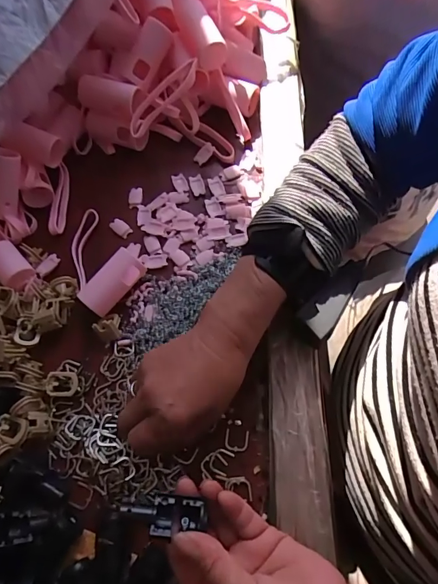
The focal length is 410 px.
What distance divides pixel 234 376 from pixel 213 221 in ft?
0.590

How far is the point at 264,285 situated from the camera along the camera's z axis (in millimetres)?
293

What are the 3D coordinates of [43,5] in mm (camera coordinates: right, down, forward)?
(-149, -241, 357)

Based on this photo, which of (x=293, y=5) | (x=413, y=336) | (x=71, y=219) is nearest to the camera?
(x=413, y=336)

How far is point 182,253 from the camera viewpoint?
15.76 inches

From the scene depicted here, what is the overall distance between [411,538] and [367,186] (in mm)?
247

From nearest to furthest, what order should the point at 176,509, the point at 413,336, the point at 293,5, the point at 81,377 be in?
the point at 413,336 < the point at 176,509 < the point at 81,377 < the point at 293,5

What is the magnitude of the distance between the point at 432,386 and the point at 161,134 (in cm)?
38.6

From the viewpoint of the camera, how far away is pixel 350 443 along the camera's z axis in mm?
332

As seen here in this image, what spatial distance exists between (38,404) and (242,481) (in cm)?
18.4

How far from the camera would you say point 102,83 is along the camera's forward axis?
1.420 ft

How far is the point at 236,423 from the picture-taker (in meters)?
0.332

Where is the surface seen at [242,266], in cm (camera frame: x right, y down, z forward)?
(1.8, -1.8, 31.0)

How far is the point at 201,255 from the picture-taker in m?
0.399

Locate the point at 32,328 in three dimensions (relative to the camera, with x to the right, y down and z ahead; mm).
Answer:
(-169, 34, 368)

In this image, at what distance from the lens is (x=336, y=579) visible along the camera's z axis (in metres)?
0.232

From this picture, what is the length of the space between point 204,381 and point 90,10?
1.170ft

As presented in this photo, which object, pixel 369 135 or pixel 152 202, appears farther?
pixel 152 202

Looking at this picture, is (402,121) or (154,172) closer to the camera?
(402,121)

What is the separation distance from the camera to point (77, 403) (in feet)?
1.152

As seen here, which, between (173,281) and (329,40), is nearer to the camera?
(173,281)

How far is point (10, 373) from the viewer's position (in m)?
0.348

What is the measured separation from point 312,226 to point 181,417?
162 mm
